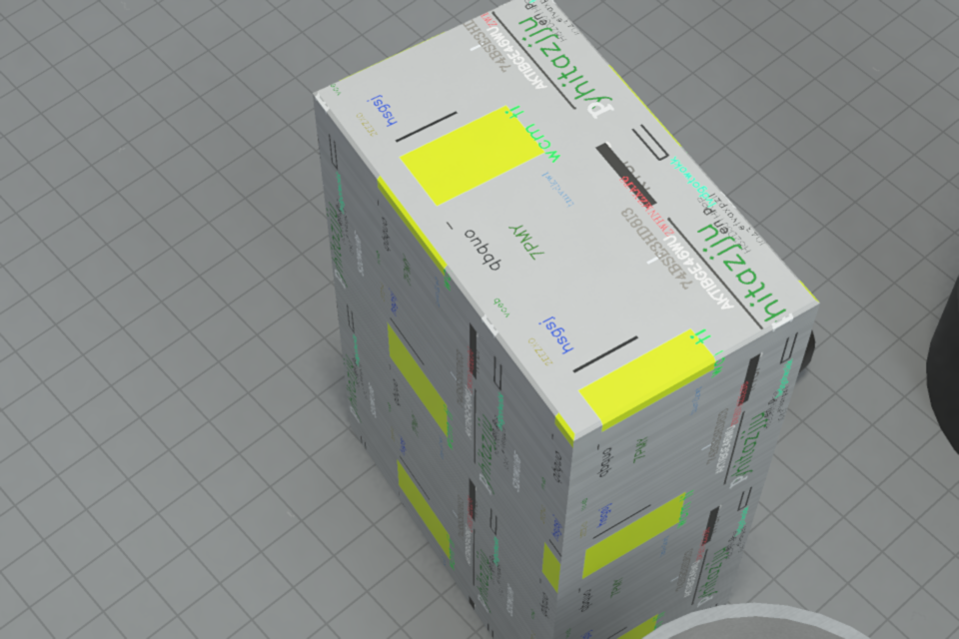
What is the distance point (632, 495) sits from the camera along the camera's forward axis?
1.225ft

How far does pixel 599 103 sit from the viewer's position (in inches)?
14.90

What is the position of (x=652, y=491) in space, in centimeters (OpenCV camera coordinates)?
(3.8, 3.8, 37.8)

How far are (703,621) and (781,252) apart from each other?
0.206 metres

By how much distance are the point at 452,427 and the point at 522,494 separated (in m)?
0.033

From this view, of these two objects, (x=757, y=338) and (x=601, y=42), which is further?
(x=601, y=42)

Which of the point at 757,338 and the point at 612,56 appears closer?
the point at 757,338

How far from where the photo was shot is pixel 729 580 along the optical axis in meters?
0.461

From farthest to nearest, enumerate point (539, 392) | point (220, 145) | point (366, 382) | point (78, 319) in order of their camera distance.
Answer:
point (220, 145)
point (78, 319)
point (366, 382)
point (539, 392)

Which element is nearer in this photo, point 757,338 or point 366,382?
point 757,338

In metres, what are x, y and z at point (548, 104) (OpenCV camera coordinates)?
(0.015, -0.047, 0.378)

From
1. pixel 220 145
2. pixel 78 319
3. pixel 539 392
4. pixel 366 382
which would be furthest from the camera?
pixel 220 145

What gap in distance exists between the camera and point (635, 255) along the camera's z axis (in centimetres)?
35.6

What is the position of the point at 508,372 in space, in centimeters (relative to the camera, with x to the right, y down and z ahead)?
(0.6, 1.1, 35.0)

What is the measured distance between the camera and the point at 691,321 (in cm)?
34.8

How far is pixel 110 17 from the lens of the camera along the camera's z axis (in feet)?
1.946

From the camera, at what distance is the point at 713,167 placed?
0.559 metres

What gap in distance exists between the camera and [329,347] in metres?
0.521

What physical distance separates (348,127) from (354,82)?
0.013 metres

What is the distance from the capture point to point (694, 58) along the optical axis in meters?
0.585

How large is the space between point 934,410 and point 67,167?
281 mm

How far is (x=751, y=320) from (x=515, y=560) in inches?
3.83

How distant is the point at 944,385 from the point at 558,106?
0.179 metres
